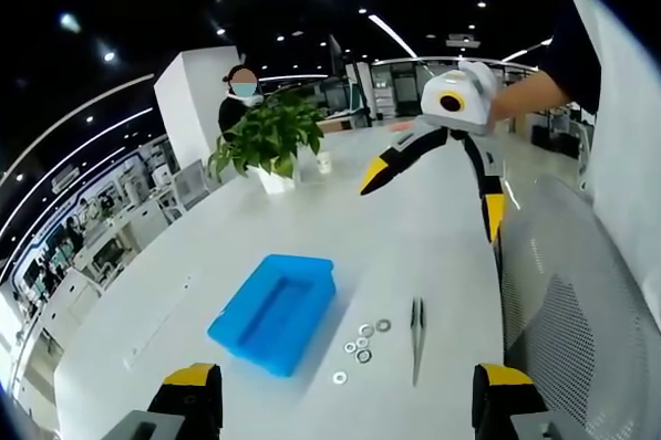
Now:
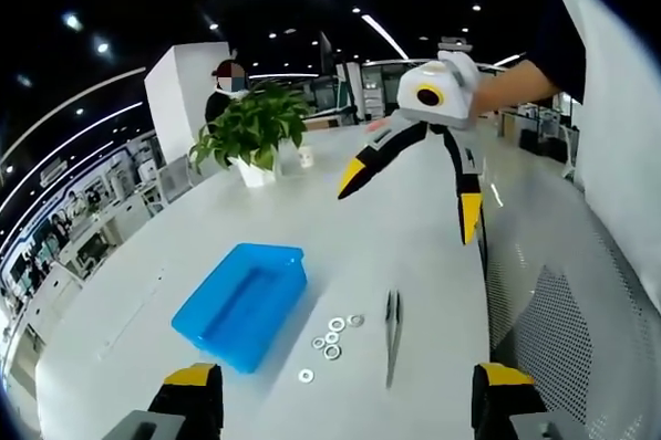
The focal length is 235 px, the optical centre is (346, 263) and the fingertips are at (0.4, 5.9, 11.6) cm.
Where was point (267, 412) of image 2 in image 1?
[303, 412]
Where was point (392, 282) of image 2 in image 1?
[415, 289]
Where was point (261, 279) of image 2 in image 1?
[291, 288]
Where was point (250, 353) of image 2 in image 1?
[286, 358]
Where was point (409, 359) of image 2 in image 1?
[433, 361]
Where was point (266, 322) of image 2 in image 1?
[301, 330]
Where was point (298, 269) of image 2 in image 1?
[328, 279]
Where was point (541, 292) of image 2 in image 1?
[551, 299]
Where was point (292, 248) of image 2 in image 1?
[322, 259]
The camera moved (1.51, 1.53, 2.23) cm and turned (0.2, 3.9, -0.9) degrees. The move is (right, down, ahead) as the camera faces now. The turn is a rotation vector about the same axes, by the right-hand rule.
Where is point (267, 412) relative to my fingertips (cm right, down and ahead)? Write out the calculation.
In image 1: (303, 412)
Lens distortion: too large to triangulate
Estimated depth ≈ 18.9 cm
Right of the camera ≈ -7.8 cm
Down from the camera ≈ 14.9 cm
From the fingertips = (right, down, depth) − fingertips = (-7.8, 14.9, 18.9) − (0.4, 5.9, 11.6) = (-8.2, 9.0, 7.3) cm
If I closed now, would that point be between the fingertips? no
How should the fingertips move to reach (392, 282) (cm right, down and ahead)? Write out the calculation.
In image 1: (415, 289)
Lens distortion: small
Corrected for the turn = (415, 289) rotated by (-0.2, -3.9, 0.9) degrees = (398, 290)
Shift in y = 290 − 282 = 8 px, too small to triangulate
Estimated depth ≈ 30.5 cm
Right of the camera = (x − centre x) × depth / focal length = (392 − 346) × 30.5 / 235 = 6.0 cm
Down from the camera = (y − centre y) × depth / focal length = (282 − 263) × 30.5 / 235 = 2.5 cm
From the fingertips = (right, down, depth) − fingertips = (6.0, 2.5, 30.5) − (0.4, 5.9, 11.6) = (5.6, -3.4, 18.9) cm
If I closed now, would that point be between the fingertips? no
